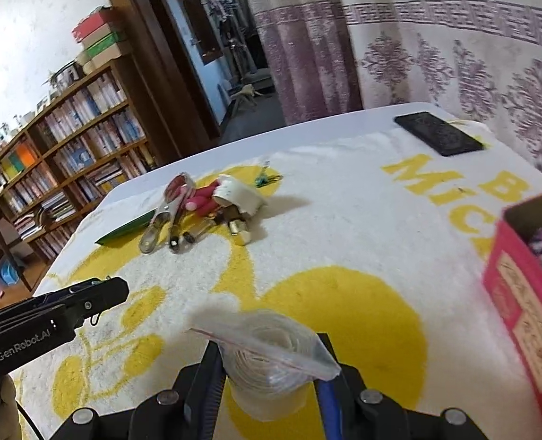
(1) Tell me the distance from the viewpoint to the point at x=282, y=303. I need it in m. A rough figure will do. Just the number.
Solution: 0.22
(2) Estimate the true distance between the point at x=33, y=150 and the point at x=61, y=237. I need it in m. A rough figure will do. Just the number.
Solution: 0.78
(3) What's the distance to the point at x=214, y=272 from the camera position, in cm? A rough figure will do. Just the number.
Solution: 27
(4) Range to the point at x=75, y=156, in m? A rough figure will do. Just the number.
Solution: 1.56
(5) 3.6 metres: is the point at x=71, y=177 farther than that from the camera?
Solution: no
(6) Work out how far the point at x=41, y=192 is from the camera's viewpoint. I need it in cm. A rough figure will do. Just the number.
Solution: 167
